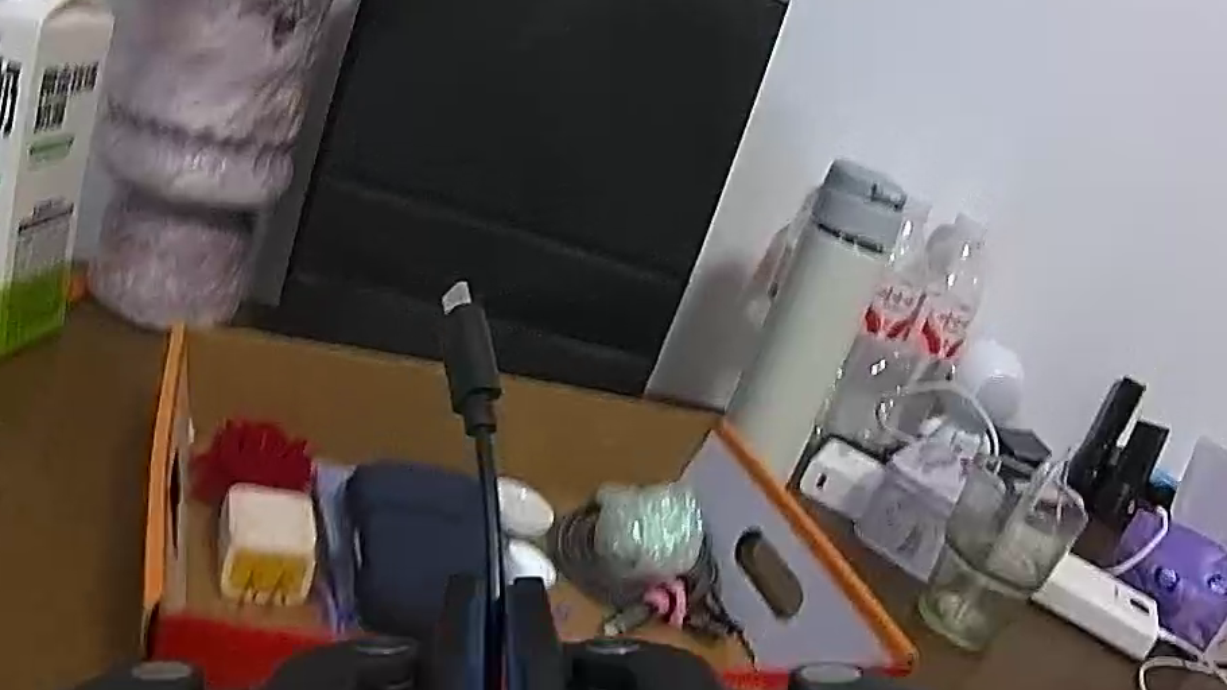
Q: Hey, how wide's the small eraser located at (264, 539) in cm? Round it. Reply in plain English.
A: Just about 4 cm.
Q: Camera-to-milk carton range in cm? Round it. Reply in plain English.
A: Depth: 46 cm.
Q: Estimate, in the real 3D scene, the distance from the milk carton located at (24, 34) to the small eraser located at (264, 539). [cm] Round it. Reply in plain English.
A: I'd say 28 cm.
